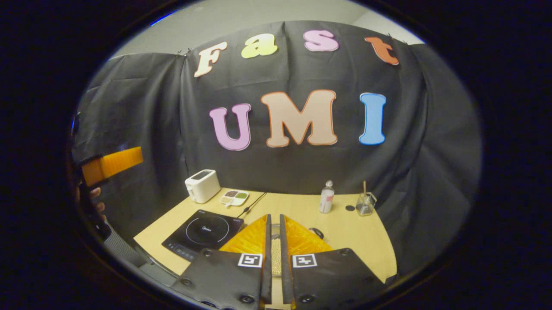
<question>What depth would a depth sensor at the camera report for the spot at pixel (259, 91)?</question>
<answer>~0.64 m</answer>
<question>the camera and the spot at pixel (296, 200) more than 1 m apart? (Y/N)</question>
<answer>N</answer>
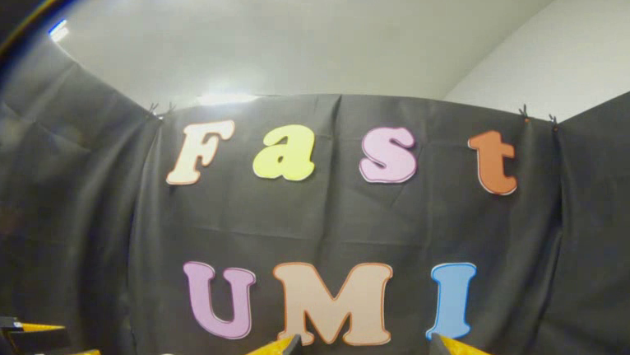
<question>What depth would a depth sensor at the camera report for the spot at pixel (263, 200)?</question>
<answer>~0.88 m</answer>
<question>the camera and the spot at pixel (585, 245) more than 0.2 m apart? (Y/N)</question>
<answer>Y</answer>
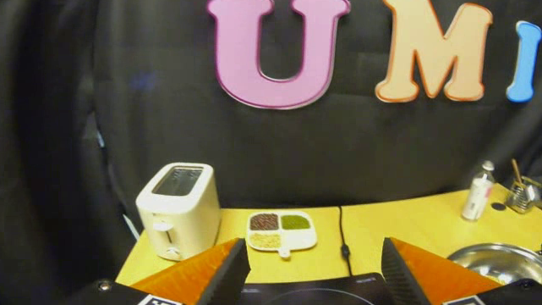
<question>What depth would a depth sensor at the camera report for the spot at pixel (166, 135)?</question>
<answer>~0.65 m</answer>
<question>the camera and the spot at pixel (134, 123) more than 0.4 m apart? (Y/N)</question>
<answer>Y</answer>
